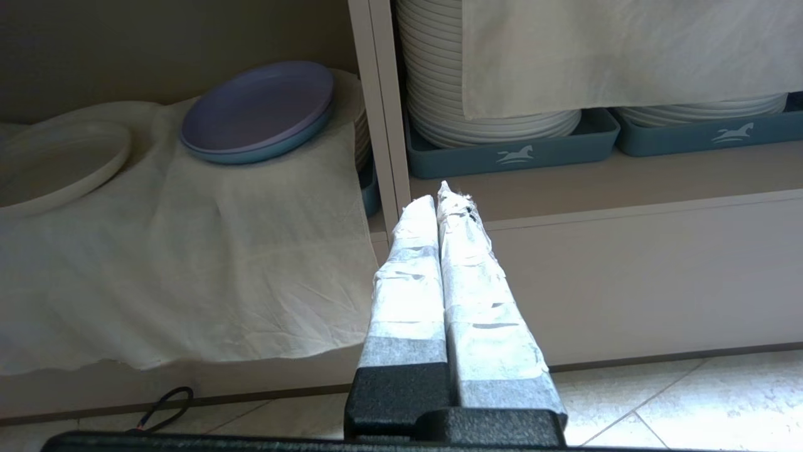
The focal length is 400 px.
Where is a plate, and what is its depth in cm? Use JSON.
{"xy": [268, 102], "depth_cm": 52.6}
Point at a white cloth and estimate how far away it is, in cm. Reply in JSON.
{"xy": [204, 264], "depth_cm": 46.1}
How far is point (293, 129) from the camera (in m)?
0.436
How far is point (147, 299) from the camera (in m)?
0.479
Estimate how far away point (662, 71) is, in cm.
42.8
